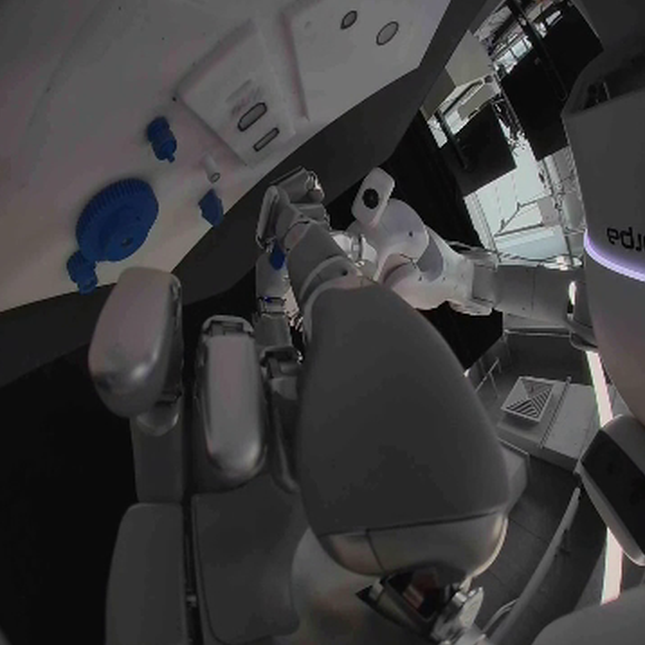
Q1. Which is closest to the camera between the point at (170, 211) and the toothed blue disc located at (118, 217)? Reply in plain English.
A1. Looks like the toothed blue disc located at (118, 217).

Q2. Please tell me the depth of the point at (163, 118) as seen from the camera. In inches, please. Reply in plain English.
A2. Around 3.9 inches.

Q3. Which is further off, the point at (480, 224) or the point at (332, 177)? Reply in plain English.
A3. The point at (480, 224).

